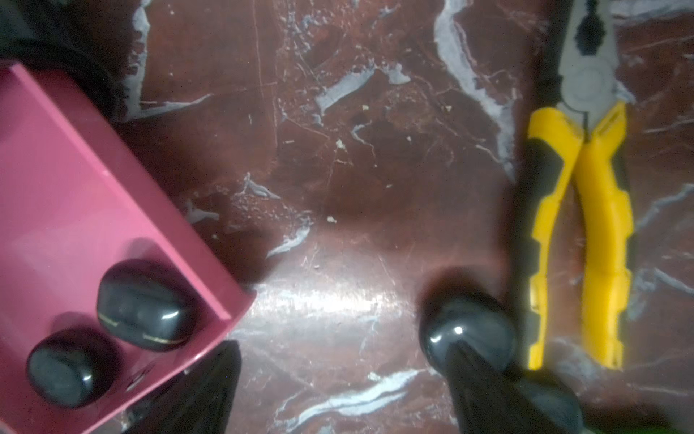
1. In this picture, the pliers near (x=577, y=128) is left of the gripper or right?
right
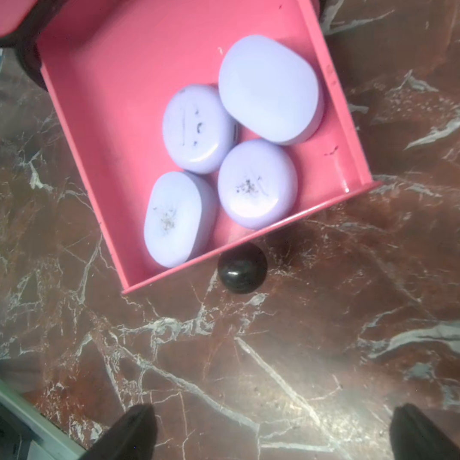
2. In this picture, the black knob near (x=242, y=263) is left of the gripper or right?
left
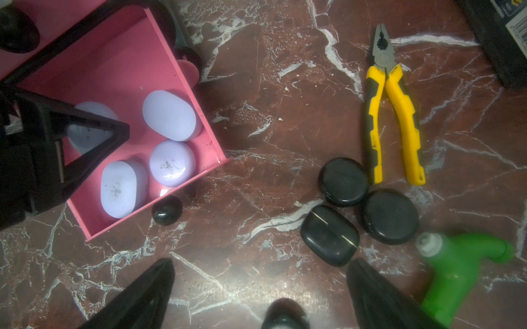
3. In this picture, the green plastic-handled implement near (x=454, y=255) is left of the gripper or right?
right
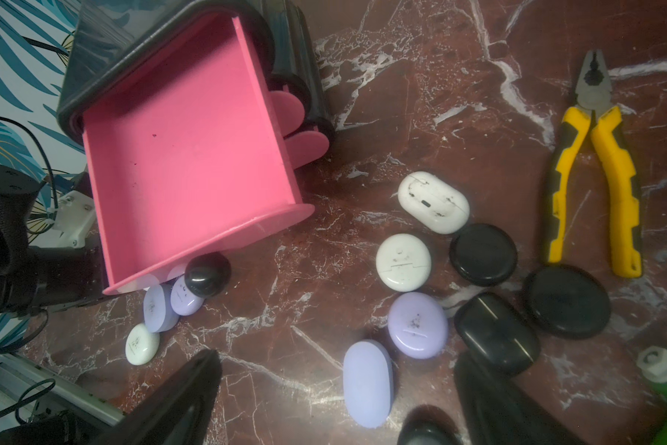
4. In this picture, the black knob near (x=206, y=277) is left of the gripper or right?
left
